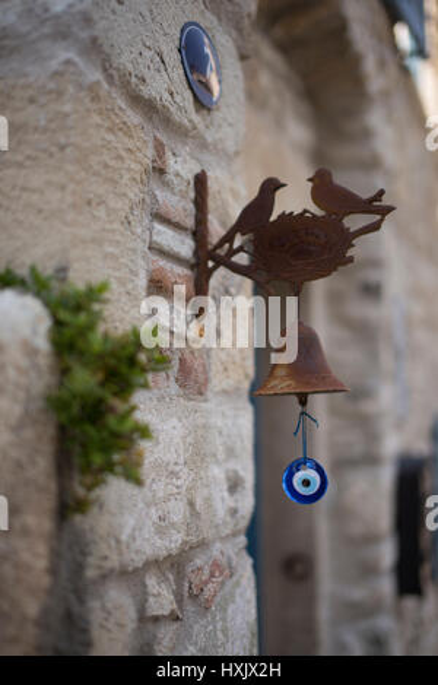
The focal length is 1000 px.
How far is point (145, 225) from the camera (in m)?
0.96
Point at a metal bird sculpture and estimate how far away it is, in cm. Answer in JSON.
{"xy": [286, 234], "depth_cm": 103.3}
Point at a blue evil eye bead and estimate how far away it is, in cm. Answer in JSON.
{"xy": [305, 481], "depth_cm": 100.8}
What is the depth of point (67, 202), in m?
0.88
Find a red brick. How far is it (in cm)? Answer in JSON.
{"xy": [193, 371], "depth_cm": 104.1}
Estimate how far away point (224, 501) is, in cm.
108.8
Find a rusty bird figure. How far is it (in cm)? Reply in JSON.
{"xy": [343, 197], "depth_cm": 103.0}
